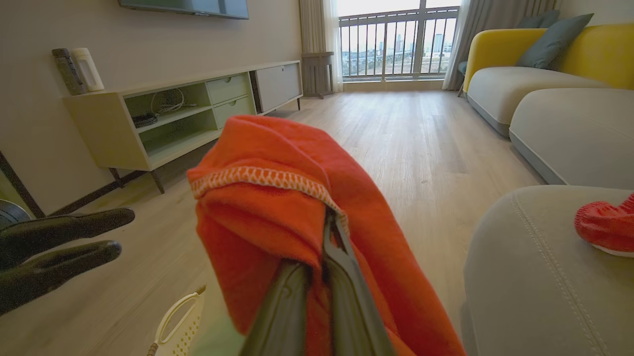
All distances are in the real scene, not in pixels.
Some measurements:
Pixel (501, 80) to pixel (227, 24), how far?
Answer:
approx. 215.4 centimetres
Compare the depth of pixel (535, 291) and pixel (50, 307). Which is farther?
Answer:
pixel (50, 307)
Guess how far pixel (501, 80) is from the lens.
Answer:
approx. 158.5 centimetres
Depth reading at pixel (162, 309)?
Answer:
approx. 67.4 centimetres
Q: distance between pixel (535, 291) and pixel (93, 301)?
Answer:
approx. 106.8 centimetres
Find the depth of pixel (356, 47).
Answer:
approx. 358.3 centimetres
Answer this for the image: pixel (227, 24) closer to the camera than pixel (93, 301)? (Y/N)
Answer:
N
